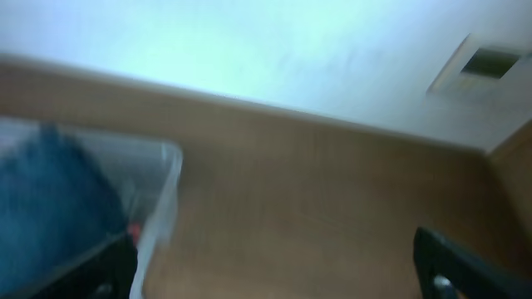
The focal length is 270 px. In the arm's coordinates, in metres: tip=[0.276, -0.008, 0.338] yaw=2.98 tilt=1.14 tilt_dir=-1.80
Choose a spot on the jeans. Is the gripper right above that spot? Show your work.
Jeans: at (50, 207)
Where the gripper would land: below the image
Gap right in the image ≈ -0.212 m
Gap up in the image ≈ 0.109 m
Image right, in the arm's axes = (cos(yaw), sin(yaw)) = (cos(2.98), sin(2.98)) = (-0.987, 0.161)
Image up, in the arm's axes = (-sin(yaw), cos(yaw)) = (-0.161, -0.987)
Move = gap right · image right + gap up · image up = -0.212 · (-0.987, 0.161) + 0.109 · (-0.161, -0.987) = (0.192, -0.142) m
Target = tip + move = (0.276, -0.008) + (0.192, -0.142) = (0.468, -0.150) m
Distance to move = √(0.192² + (-0.142)²) = 0.239 m
Lined up (within 0.02 m)? 0.239 ≥ 0.02, so no
